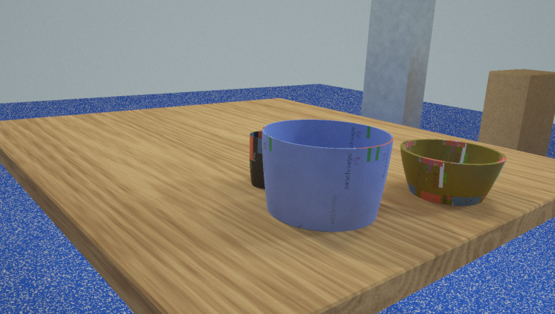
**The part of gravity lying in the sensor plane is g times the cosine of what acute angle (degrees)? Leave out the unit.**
16

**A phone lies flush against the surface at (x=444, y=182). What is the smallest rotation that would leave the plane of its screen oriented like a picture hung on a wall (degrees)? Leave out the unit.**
18

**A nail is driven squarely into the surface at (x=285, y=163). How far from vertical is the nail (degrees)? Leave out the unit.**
86

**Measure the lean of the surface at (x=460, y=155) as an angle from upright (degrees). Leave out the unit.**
16

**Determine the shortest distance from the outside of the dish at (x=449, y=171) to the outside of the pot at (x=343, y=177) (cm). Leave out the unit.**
4.9

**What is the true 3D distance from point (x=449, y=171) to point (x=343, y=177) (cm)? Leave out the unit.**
15.4

